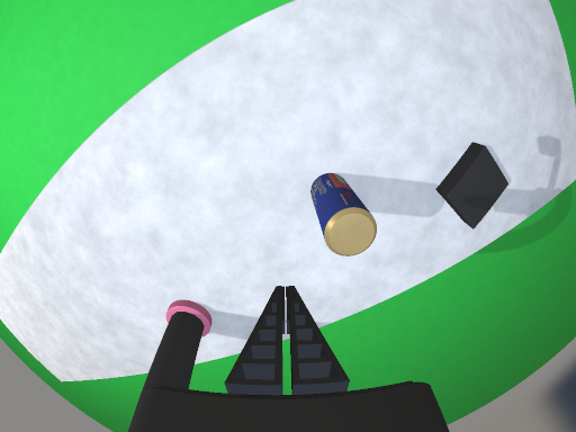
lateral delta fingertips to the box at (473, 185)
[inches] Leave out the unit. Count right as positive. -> 11.3
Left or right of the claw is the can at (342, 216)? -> right
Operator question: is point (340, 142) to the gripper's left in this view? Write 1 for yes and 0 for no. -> 0
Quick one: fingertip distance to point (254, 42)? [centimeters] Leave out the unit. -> 30.3
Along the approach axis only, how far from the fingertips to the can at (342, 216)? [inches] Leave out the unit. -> 4.2
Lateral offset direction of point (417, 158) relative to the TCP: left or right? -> right
